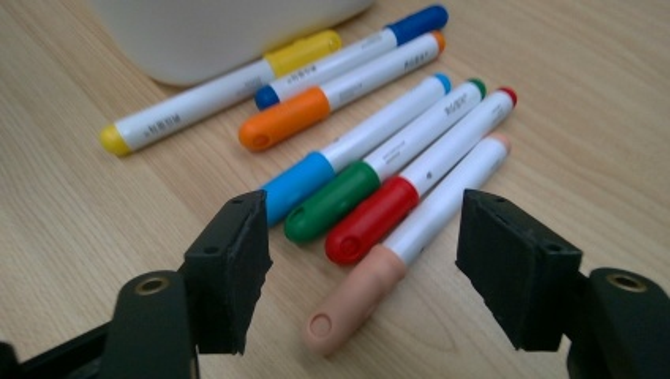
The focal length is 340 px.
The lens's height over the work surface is 14.7 cm.
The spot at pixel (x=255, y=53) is 1.7 cm above the work surface.
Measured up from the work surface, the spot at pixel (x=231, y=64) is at 1.6 cm.
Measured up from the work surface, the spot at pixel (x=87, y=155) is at 0.0 cm.
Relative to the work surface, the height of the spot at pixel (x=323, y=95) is 1.5 cm.
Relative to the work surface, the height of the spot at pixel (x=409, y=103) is 1.5 cm.
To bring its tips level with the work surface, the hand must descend 4.5 cm.
